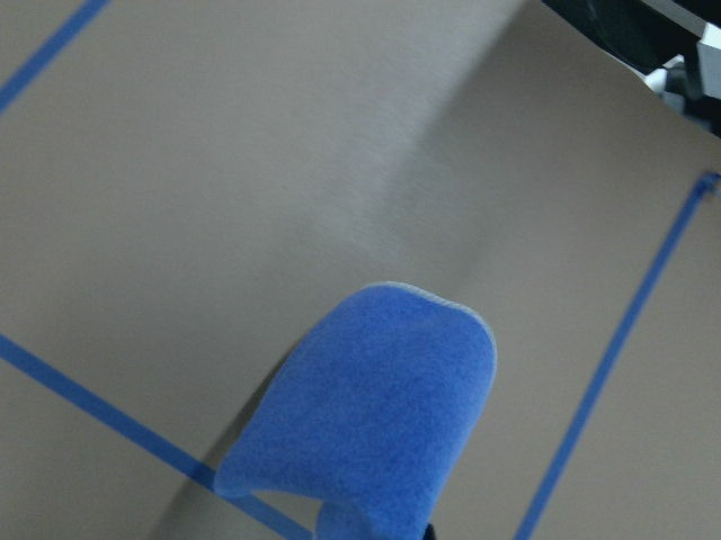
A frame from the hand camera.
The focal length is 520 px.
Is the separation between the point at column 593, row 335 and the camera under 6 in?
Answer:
No.
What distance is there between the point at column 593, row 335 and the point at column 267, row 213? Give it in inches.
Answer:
9.4 in.
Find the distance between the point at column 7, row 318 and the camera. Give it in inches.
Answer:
11.1 in.
